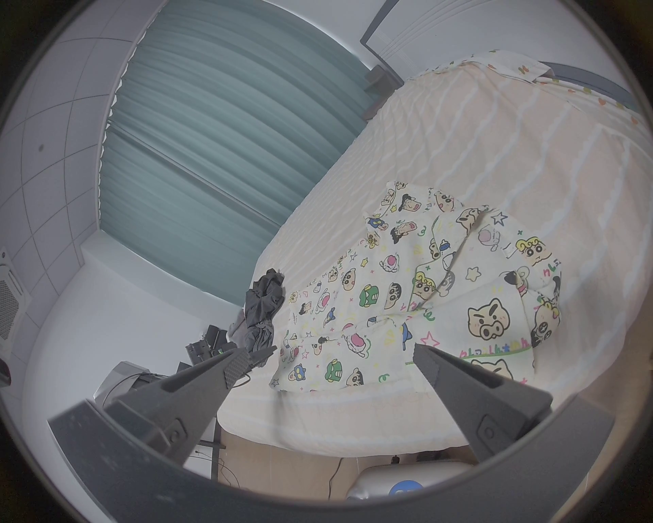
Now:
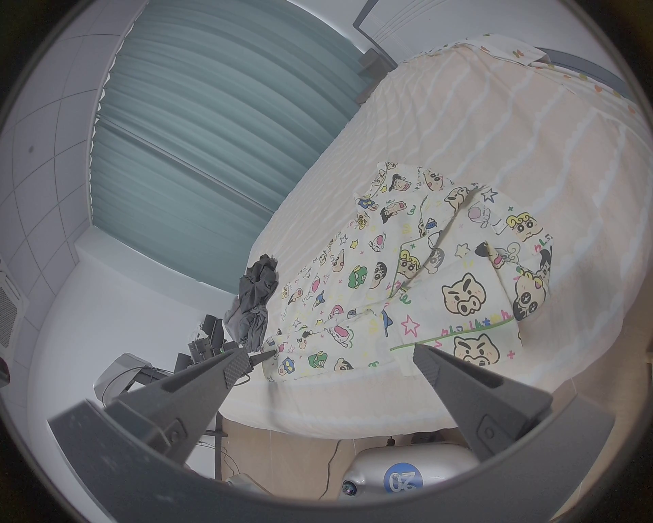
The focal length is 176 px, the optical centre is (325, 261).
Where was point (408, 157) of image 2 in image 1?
[417, 177]
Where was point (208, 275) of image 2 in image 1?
[213, 285]
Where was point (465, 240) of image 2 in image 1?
[475, 263]
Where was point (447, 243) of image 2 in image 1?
[458, 266]
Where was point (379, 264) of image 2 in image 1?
[394, 285]
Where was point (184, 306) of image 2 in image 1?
[188, 316]
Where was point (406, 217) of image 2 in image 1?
[417, 238]
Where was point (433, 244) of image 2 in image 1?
[447, 266]
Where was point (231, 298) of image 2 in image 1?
[236, 310]
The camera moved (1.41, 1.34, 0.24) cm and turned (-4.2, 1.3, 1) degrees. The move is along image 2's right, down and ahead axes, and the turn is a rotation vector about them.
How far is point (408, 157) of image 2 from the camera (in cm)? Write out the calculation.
Same point in image 1: (417, 177)
Lens distortion: too large to triangulate
Estimated depth ≈ 37.0 cm
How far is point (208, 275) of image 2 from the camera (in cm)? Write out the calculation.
Same point in image 1: (213, 285)
Lens distortion: too large to triangulate
Estimated depth ≈ 228.9 cm
